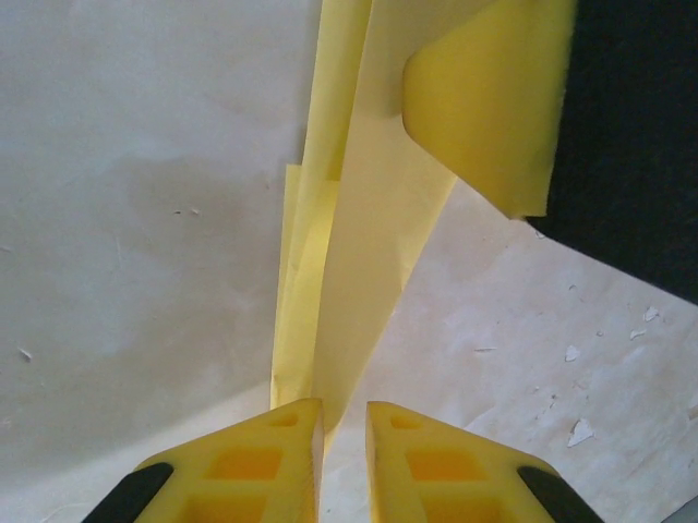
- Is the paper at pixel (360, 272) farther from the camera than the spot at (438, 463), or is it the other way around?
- the paper at pixel (360, 272)
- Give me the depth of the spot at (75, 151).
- ~7.6 centimetres
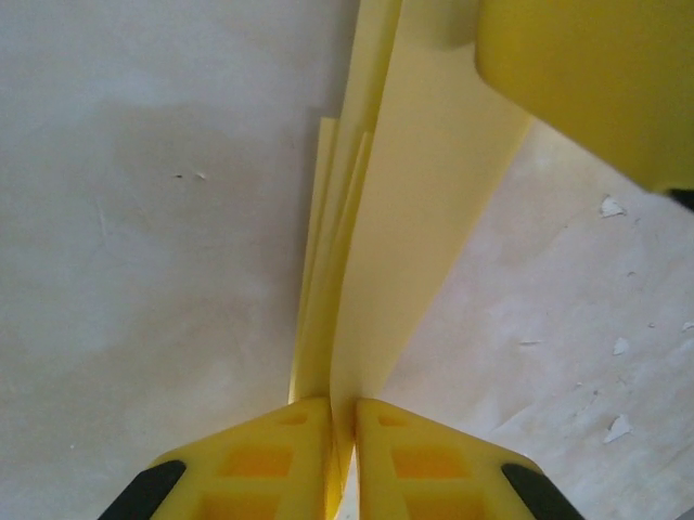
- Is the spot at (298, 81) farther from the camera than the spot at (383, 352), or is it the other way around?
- the spot at (383, 352)
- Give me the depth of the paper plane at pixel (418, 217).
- ~8.8 centimetres
